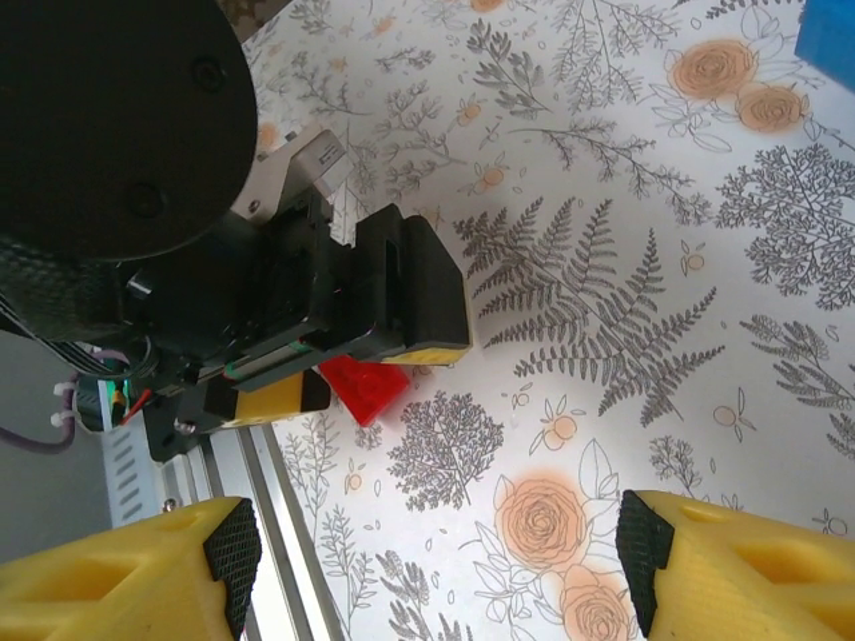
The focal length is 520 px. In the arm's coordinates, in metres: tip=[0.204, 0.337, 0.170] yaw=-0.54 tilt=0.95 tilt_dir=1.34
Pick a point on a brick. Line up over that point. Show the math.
Brick: pixel (364, 387)
Where the gripper would land: (580, 547)
Gap right in the picture ≈ -0.097 m
Gap up in the picture ≈ 0.078 m
Picture right, in the arm's axes = (cos(yaw), sin(yaw)) = (cos(-0.54), sin(-0.54)) = (0.858, -0.514)
Picture up, in the arm's axes = (-sin(yaw), cos(yaw)) = (0.514, 0.858)
Move = gap right * picture right + gap up * picture up = -0.097 * (0.858, -0.514) + 0.078 * (0.514, 0.858) = (-0.043, 0.117) m
New position = tip + move = (0.204, 0.337) + (-0.043, 0.117) = (0.161, 0.454) m
Length of the move = sqrt((-0.043)^2 + 0.117^2) = 0.125 m
Already lined up (within 0.02 m)? 0.125 >= 0.02, so no
